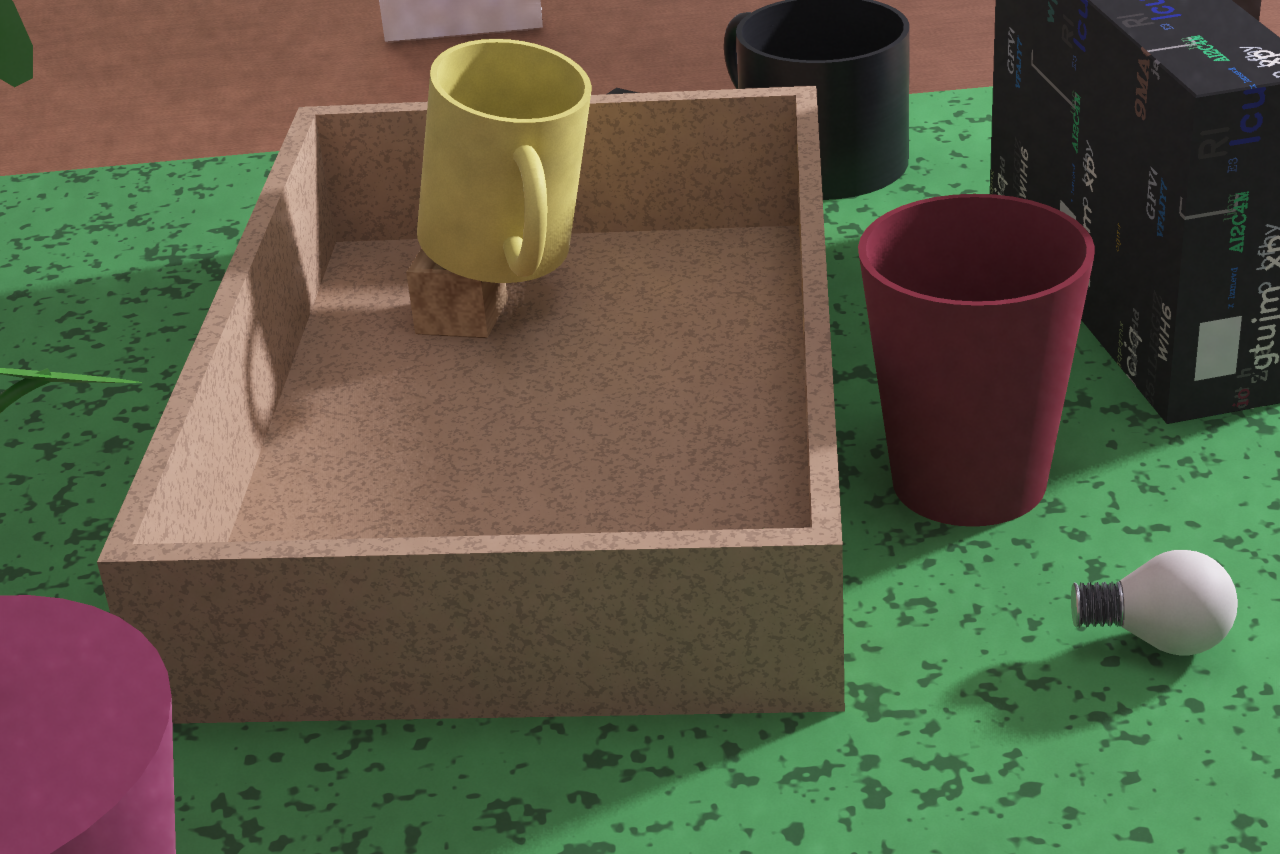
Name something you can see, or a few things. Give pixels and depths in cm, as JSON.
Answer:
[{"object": "mug", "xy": [502, 159], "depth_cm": 90.7}, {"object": "bulb", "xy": [1164, 602], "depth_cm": 73.4}]

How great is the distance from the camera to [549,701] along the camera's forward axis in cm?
74.5

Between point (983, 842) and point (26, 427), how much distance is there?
0.491 metres

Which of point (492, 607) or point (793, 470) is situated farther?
point (793, 470)

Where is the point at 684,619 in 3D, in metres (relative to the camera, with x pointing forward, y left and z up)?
(0.721, -0.016, -0.068)

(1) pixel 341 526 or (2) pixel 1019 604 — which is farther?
(1) pixel 341 526

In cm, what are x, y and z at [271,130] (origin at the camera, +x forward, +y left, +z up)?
(285.8, 51.2, 41.2)

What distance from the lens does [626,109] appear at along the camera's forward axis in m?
1.018

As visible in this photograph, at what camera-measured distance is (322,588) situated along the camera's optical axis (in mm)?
721

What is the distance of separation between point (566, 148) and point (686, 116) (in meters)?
0.118

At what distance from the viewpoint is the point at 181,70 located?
3.059 metres

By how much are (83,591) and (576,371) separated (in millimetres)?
244

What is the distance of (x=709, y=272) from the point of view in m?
1.014

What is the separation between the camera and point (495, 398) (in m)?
0.929

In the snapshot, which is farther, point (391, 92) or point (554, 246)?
point (391, 92)

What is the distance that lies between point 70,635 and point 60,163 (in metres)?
2.321

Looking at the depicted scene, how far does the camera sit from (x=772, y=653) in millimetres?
728

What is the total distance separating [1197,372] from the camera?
2.851 feet
